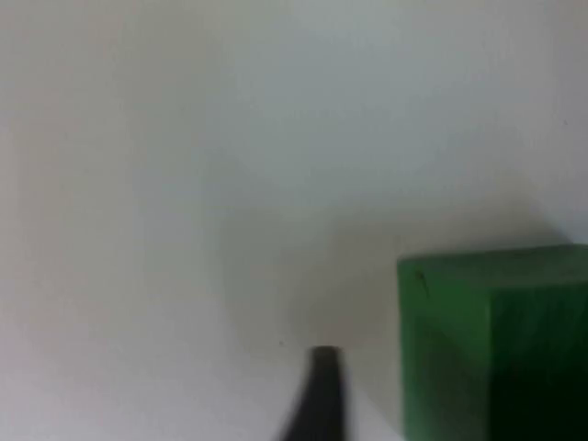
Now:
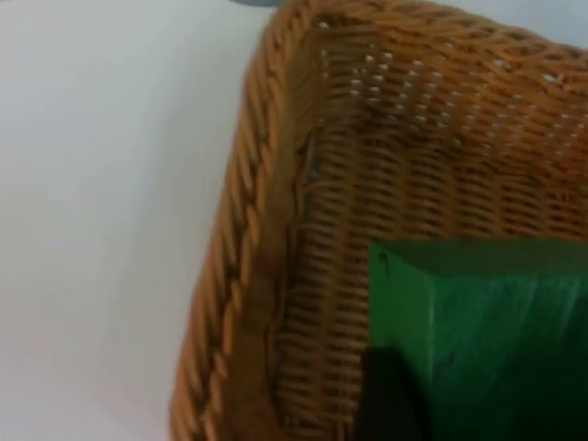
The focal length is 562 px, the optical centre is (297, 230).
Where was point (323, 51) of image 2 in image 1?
out of view
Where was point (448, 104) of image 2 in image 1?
out of view
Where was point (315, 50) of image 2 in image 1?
out of view
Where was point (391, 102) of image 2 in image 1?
out of view
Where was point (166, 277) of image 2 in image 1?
out of view
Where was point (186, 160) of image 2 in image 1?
out of view
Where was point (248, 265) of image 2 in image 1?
out of view
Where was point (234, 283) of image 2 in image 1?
out of view
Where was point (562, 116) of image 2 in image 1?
out of view
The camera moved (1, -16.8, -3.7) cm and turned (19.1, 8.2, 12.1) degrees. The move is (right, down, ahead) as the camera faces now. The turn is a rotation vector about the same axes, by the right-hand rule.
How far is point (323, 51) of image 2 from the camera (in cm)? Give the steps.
Same point in image 1: out of view, so can't triangulate
Estimated depth ~ 22.1 cm
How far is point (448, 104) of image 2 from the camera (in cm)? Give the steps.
Same point in image 1: out of view, so can't triangulate
Estimated depth ~ 24.3 cm
